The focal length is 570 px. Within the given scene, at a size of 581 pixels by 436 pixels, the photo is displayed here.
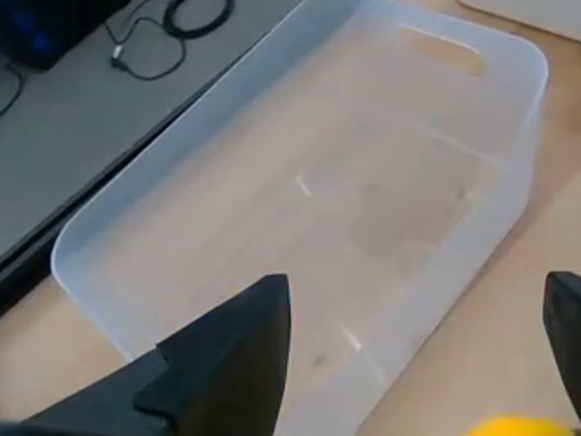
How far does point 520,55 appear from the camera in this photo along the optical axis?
227 mm

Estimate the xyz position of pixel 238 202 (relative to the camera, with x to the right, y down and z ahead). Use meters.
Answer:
(-0.029, -0.009, 0.343)

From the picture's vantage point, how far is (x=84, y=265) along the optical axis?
26.8 centimetres

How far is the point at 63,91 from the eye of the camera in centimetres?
210.4

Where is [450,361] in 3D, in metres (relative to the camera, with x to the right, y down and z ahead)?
(0.071, 0.063, 0.244)

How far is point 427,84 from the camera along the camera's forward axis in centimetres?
30.2

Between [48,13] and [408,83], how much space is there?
217.4cm

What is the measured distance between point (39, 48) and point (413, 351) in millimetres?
2287

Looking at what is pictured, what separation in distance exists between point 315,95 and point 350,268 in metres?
0.133

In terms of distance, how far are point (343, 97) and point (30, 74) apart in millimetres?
2201

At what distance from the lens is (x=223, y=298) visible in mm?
309

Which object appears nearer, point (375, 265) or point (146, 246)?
point (375, 265)

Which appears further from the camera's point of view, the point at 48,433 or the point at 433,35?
the point at 433,35

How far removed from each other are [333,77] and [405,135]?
7.7cm

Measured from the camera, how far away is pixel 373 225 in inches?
11.78

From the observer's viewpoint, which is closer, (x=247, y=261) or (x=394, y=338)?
(x=394, y=338)

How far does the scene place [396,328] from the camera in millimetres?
225

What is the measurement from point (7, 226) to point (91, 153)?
323mm

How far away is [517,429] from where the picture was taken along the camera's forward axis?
0.186 m

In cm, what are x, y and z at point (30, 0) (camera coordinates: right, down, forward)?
(-91.0, -76.9, 210.7)

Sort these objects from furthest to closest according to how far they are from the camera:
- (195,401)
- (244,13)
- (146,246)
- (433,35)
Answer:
(244,13)
(146,246)
(433,35)
(195,401)

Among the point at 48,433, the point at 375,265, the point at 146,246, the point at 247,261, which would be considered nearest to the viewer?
the point at 48,433

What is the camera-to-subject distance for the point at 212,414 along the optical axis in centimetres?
7.1
